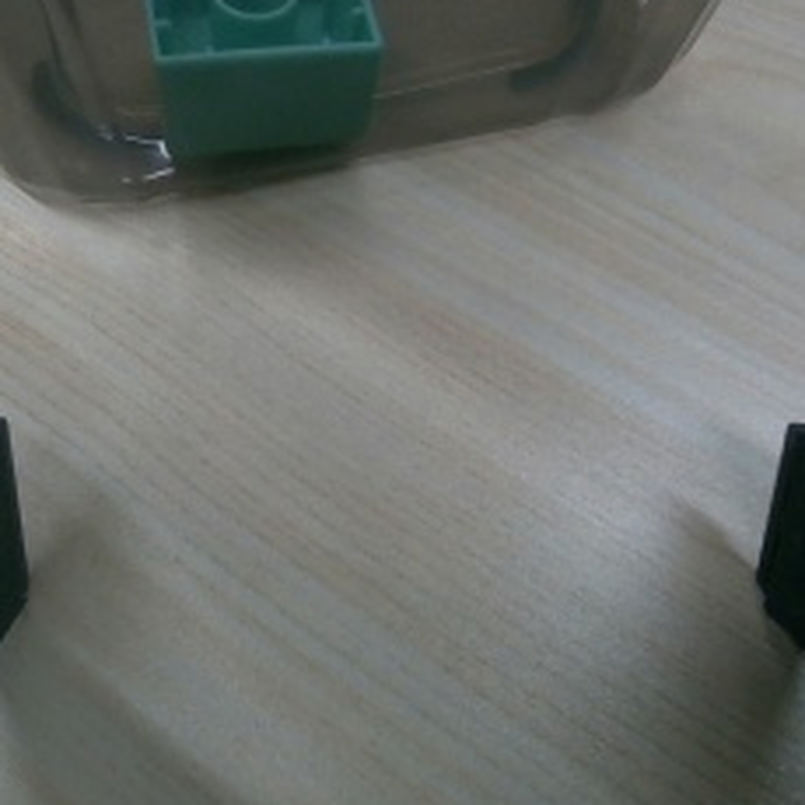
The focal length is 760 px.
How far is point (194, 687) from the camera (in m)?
0.09
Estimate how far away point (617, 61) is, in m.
0.14
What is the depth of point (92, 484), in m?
0.10
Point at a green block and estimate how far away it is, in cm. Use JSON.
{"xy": [267, 43], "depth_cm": 10.8}
